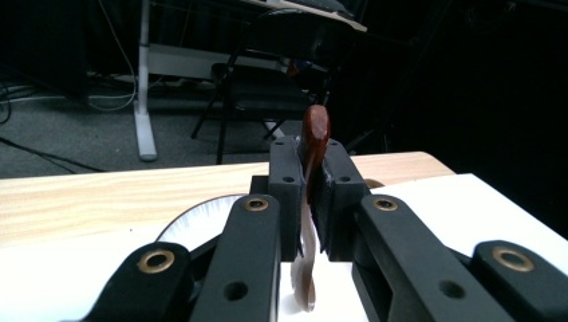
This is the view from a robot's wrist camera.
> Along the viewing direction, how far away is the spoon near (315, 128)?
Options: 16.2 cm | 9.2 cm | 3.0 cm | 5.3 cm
9.2 cm
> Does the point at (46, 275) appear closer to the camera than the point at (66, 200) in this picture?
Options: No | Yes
Yes
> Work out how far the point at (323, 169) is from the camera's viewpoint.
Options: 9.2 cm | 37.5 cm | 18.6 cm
9.2 cm
